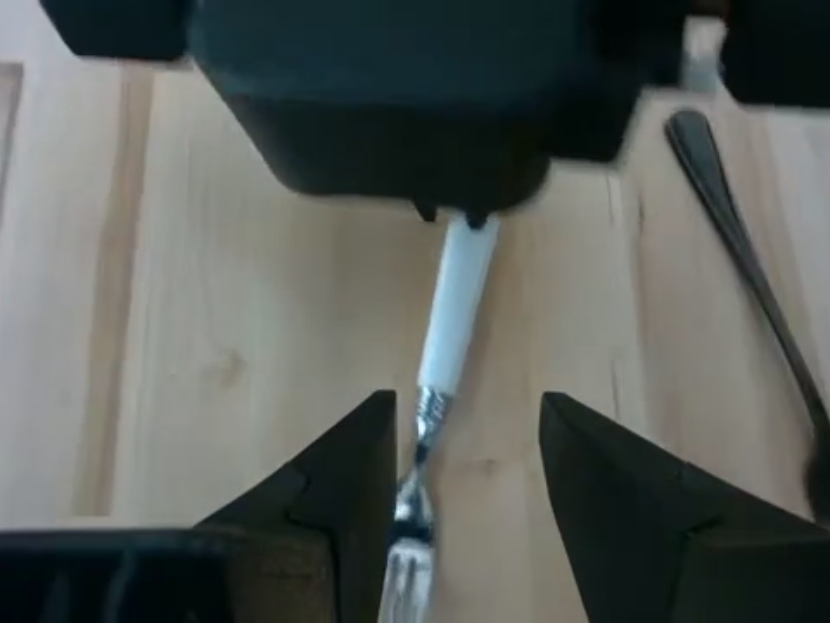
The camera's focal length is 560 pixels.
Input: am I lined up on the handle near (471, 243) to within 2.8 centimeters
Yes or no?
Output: yes
